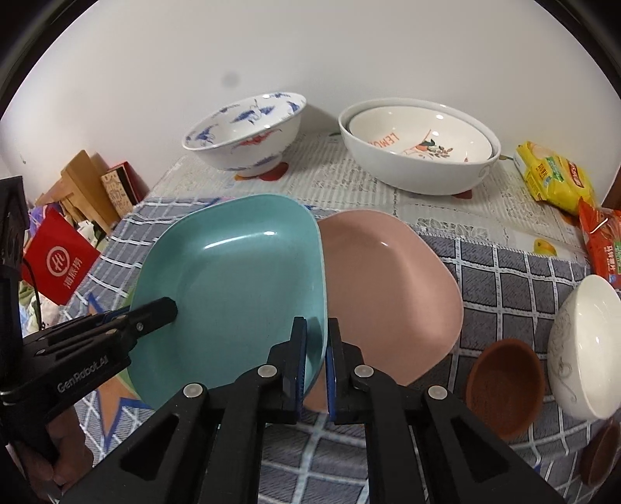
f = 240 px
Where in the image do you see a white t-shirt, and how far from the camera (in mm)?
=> I can't find the white t-shirt in this picture.
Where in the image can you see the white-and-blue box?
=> I can't tell, because I don't see any white-and-blue box.
